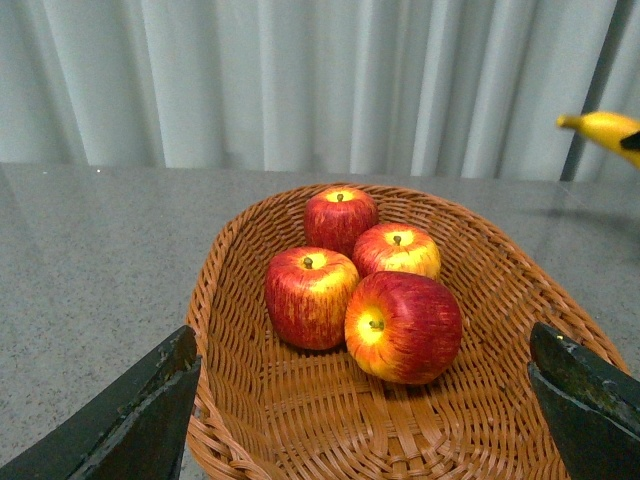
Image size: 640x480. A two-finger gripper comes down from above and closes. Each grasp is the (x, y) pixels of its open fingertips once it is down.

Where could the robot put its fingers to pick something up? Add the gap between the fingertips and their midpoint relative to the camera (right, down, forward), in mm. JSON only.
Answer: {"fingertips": [[335, 324], [470, 324]], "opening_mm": 84, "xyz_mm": [52, 49, 247]}

